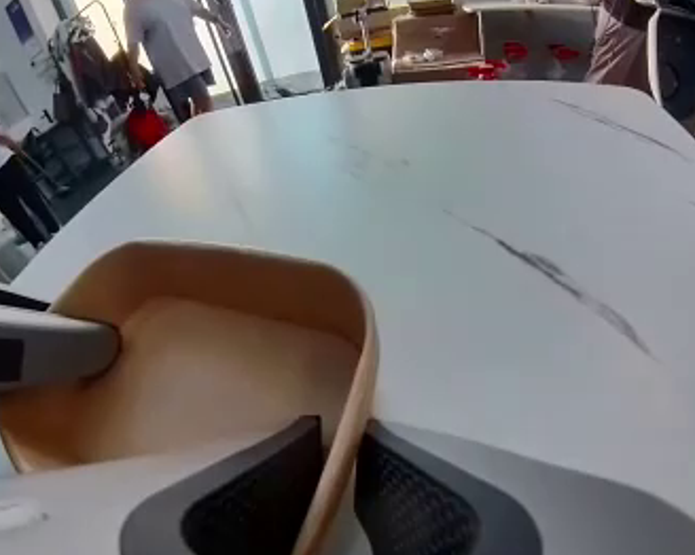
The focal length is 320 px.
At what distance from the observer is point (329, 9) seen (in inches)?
74.55

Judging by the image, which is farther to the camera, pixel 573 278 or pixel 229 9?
pixel 229 9

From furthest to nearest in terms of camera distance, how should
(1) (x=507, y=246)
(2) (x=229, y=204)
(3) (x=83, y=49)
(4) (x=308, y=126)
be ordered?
(3) (x=83, y=49), (4) (x=308, y=126), (2) (x=229, y=204), (1) (x=507, y=246)

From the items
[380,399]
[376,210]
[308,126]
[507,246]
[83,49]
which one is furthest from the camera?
[83,49]

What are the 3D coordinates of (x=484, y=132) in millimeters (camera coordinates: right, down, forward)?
(121, -128, 255)

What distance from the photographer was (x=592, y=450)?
9.5cm

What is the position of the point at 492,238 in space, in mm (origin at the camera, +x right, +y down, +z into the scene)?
(83, -22, 174)

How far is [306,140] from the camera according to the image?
12.36 inches

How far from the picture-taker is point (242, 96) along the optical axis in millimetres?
2495

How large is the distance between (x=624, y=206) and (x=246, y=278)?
22.9 cm

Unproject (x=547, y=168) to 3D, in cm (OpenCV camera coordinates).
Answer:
(14.7, -7.9, 20.6)

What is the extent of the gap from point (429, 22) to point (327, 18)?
0.90 m

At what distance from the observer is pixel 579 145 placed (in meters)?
0.22

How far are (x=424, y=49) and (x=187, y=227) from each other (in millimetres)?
1845

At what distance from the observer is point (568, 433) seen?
4.00 inches

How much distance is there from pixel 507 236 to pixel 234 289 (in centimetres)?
14.9

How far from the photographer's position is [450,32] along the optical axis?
145.7 cm

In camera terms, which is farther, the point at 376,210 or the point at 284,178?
the point at 284,178

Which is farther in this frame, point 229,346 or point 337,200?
point 337,200

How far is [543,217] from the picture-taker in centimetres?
17.6

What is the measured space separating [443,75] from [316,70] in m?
1.39

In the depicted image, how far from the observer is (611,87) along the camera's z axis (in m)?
0.29

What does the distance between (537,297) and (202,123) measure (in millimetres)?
521
